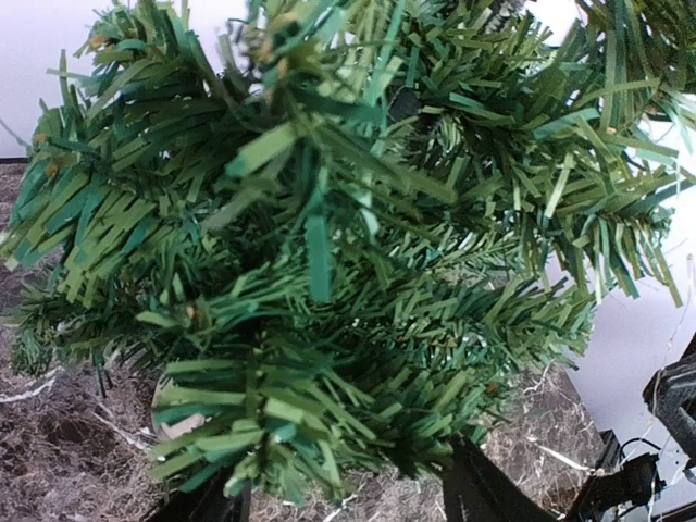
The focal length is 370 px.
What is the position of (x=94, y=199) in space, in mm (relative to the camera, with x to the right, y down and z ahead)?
(-45, -11, 58)

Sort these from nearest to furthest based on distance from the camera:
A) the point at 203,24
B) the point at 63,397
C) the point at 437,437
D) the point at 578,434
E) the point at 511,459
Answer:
the point at 437,437
the point at 63,397
the point at 203,24
the point at 511,459
the point at 578,434

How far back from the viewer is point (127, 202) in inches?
2.47

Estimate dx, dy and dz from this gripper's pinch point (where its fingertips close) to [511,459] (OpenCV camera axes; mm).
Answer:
(247, 230, 354)

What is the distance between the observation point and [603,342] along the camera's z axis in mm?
658

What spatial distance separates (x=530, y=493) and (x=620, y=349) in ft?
1.363

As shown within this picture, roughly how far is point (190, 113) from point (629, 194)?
94 mm

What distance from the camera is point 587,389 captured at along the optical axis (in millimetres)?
682

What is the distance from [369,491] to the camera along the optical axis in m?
0.331

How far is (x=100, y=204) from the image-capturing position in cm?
6.1

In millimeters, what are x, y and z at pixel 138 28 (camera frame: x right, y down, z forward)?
(-39, -45, 55)

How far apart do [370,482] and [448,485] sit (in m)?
0.320

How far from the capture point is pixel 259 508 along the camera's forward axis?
0.261 ft

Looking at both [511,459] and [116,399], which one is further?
[511,459]

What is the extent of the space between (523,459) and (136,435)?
0.510 meters

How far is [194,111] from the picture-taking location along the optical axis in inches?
2.39

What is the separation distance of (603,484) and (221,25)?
921 mm

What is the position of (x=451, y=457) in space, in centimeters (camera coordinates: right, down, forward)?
(2.7, 4.6, 7.7)

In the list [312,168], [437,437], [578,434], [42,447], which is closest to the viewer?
[312,168]

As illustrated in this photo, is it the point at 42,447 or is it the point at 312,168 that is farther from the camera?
the point at 42,447

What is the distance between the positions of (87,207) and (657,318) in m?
0.872

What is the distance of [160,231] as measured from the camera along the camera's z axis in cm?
7.1

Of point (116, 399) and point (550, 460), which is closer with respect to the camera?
point (116, 399)

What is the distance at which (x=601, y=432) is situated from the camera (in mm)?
642

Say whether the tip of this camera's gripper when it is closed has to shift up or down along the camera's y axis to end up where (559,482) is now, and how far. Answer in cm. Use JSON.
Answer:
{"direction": "down", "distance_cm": 30.3}

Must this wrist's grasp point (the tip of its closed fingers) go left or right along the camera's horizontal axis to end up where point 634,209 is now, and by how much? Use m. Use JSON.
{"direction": "right", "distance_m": 0.067}

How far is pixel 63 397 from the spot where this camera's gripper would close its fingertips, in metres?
0.287
